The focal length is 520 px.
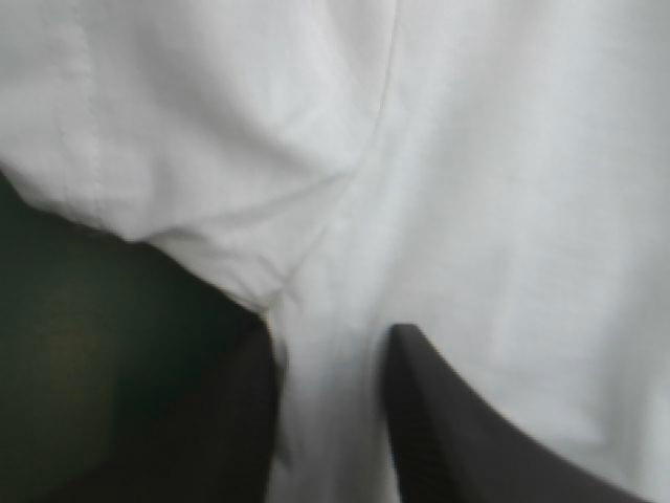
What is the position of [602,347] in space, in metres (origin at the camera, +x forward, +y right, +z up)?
(0.132, 0.069, -0.031)

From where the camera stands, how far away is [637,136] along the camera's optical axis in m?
0.133

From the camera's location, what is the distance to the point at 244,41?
0.115 metres

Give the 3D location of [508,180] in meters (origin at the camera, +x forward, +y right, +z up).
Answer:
(0.129, 0.044, 0.011)

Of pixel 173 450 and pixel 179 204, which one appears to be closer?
pixel 173 450

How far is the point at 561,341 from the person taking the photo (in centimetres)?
13.1

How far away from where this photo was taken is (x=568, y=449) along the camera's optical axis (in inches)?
5.09

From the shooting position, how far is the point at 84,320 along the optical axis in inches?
4.57

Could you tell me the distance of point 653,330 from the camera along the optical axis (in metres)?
0.131

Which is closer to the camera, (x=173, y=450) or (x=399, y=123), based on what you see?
(x=173, y=450)

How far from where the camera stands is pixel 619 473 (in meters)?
0.130

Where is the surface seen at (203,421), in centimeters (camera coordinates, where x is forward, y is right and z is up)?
(7.8, -1.9, -2.9)

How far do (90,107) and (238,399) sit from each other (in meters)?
0.073

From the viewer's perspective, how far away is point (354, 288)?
0.120 m

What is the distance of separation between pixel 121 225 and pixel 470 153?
8.4 cm

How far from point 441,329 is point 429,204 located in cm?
3.0

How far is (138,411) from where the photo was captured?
11.7cm

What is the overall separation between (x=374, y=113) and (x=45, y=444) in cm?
10.5

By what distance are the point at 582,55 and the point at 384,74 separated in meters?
0.053

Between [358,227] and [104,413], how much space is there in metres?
0.071
